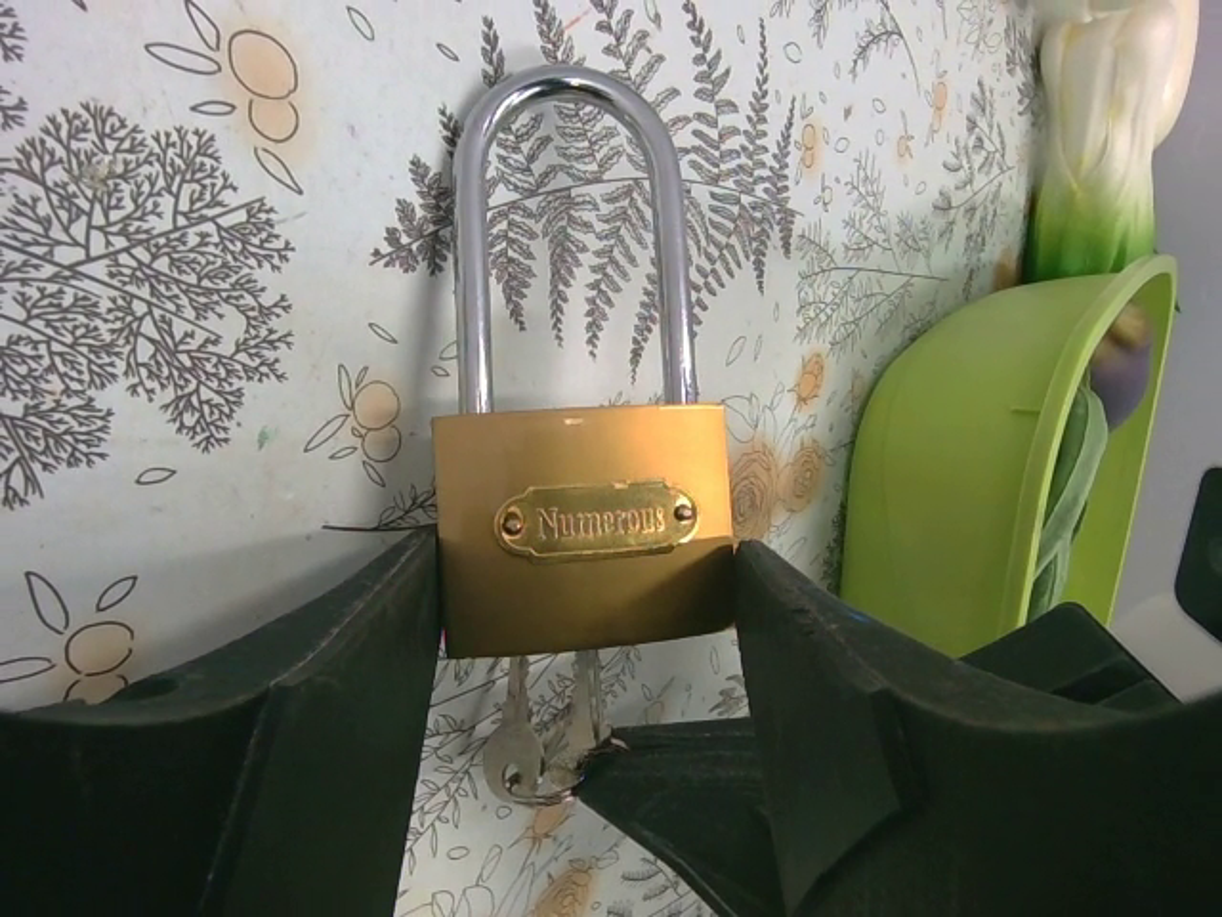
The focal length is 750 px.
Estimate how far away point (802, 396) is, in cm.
27.8
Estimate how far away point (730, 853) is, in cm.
16.1
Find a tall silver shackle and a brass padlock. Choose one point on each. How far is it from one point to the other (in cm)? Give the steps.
Tall silver shackle: pixel (545, 85), depth ≈ 14.8 cm
Brass padlock: pixel (587, 535), depth ≈ 13.8 cm
Gap in the image plane ≈ 8.9 cm
Depth gap = 14.8 - 13.8 = 1.0 cm
Straight-line distance = √(gap in the image plane² + depth gap²) = √(8.9² + 1.0²) = 9.0 cm
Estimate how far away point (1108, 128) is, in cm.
39.4
